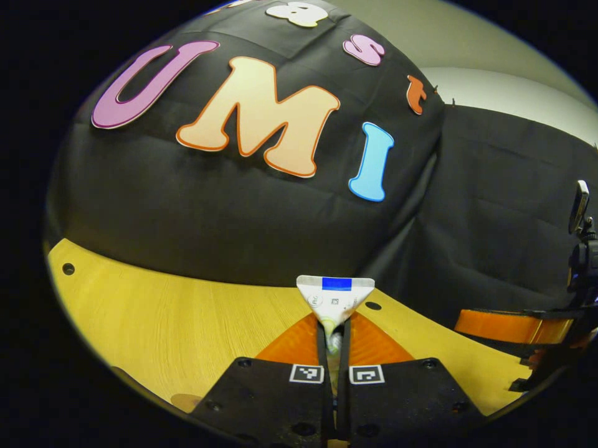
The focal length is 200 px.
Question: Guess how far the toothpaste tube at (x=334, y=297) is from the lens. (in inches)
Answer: 4.6

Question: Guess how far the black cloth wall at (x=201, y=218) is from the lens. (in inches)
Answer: 16.5

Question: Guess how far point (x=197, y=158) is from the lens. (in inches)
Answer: 15.0

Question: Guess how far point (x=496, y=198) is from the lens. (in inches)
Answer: 20.8

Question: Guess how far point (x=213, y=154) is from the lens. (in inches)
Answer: 15.6

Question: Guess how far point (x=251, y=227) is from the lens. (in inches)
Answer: 18.9

